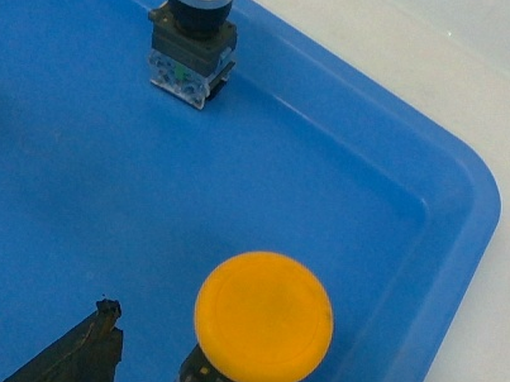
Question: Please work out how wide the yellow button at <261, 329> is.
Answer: 1.5 in

